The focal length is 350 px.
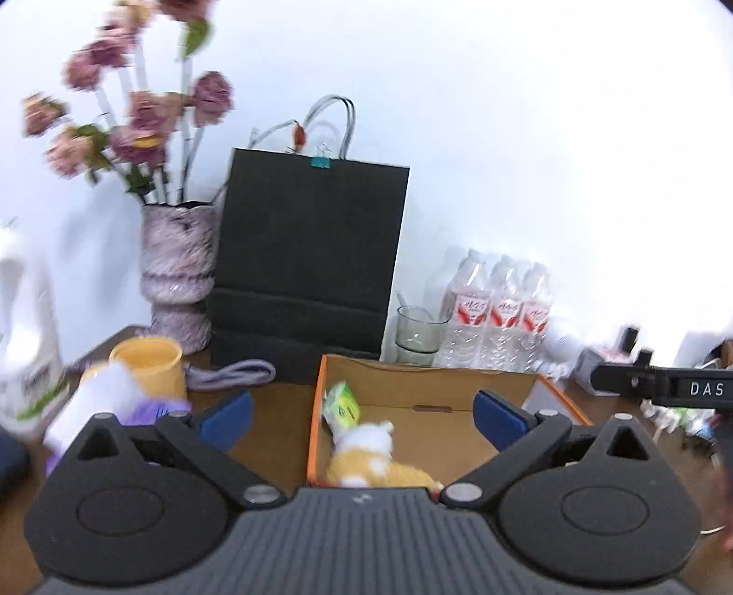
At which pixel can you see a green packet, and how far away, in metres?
(343,406), 0.383 metres

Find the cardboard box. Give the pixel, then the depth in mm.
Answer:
(459, 392), 467 mm

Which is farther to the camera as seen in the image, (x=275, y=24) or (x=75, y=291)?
(x=75, y=291)

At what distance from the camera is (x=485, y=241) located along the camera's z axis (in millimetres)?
584

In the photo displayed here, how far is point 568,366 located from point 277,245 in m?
0.563

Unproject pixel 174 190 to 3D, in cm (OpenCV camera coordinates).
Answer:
(-33.8, -19.0, 52.3)

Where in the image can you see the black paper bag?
[310, 257]

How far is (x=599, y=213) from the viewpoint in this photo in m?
0.563

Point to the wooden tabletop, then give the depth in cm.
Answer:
(278, 443), 36.0 cm

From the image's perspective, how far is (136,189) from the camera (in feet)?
1.344

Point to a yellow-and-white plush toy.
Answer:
(370, 454)

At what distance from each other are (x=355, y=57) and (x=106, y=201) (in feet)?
1.943

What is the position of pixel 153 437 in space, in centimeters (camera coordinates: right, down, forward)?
(-5.9, 3.8, 7.7)

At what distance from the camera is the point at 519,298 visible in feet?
1.788

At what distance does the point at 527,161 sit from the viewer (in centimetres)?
55.1

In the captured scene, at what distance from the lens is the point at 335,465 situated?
26.9cm

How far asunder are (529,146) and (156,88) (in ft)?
2.425

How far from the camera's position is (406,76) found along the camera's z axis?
52.6cm

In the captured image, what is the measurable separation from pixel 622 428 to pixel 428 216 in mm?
536

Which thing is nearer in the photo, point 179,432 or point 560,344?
point 179,432

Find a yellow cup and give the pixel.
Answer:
[150,364]

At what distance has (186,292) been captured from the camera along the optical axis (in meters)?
0.466

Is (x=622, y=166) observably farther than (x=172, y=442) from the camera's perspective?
Yes
